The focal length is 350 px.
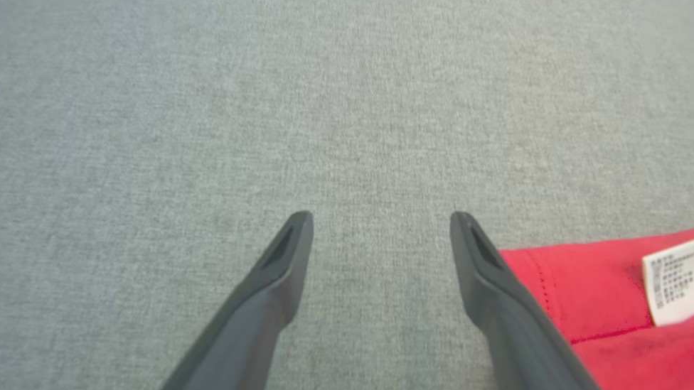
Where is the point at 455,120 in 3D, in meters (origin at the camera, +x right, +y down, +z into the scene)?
(0.054, -0.037, 0.169)

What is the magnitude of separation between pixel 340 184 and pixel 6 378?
13.4cm

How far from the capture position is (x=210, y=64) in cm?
18.3

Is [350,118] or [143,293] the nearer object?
[143,293]

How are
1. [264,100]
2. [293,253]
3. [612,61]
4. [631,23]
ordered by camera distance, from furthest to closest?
[631,23]
[612,61]
[264,100]
[293,253]

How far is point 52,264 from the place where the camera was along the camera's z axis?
0.131 meters

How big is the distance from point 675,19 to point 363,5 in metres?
0.237

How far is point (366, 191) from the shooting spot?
149 mm

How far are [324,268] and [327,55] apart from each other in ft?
0.382

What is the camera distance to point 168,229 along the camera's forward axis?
0.454 ft

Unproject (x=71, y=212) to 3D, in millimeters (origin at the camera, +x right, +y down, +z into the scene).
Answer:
(-109, 7, 141)

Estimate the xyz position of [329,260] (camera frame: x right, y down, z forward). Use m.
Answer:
(-0.006, 0.025, 0.135)

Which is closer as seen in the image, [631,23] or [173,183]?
[173,183]

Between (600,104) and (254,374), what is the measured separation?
0.213 meters

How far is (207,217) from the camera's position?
0.463 ft

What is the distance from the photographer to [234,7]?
0.208 m

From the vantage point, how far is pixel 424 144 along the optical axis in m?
0.162

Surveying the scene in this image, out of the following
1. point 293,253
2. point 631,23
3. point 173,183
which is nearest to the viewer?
point 293,253

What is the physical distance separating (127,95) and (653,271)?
237 mm

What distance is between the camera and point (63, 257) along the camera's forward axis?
0.435ft

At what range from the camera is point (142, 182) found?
0.148m

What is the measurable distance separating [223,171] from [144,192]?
3.2 centimetres

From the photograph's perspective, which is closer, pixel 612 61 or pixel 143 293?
pixel 143 293
